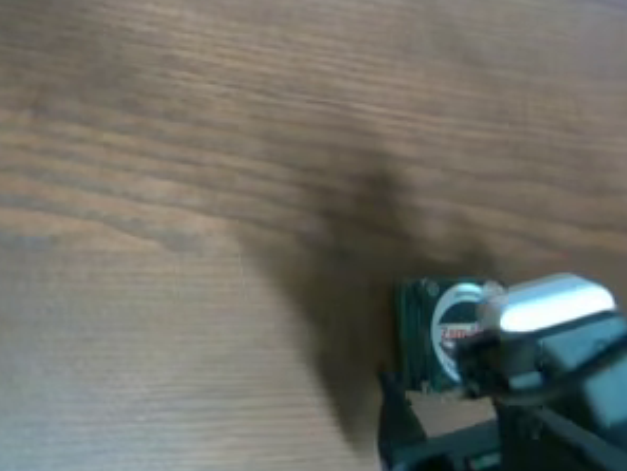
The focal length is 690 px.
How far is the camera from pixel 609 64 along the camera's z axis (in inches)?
21.50

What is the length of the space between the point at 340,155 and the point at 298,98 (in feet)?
0.14

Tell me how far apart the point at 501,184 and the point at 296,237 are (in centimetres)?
15.8

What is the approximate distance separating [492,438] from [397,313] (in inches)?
4.57

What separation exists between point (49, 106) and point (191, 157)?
0.08m

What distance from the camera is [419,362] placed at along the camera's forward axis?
1.307ft

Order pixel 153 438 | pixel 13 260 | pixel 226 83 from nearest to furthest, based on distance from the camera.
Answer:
pixel 13 260
pixel 153 438
pixel 226 83

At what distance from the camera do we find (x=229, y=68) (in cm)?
38.2

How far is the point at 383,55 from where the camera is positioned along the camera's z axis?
1.442ft

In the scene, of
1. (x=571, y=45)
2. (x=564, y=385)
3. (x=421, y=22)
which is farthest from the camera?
(x=571, y=45)

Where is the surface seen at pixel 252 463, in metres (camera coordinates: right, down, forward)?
(-0.033, 0.118, 0.358)

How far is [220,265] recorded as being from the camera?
1.192 feet

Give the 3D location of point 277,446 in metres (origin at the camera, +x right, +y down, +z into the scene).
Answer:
(-0.021, 0.111, 0.367)

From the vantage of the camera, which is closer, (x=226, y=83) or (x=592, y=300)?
(x=592, y=300)

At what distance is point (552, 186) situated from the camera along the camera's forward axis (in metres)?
0.50

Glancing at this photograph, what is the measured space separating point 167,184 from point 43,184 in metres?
0.07

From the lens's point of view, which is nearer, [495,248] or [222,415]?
[222,415]

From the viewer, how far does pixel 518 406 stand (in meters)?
0.27

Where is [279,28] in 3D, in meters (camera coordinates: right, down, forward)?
(-0.021, -0.122, 0.403)

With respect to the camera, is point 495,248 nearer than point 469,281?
No

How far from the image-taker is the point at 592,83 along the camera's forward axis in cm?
53.4

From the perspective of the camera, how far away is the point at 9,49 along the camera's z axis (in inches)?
12.53

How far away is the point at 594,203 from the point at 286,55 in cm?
24.8
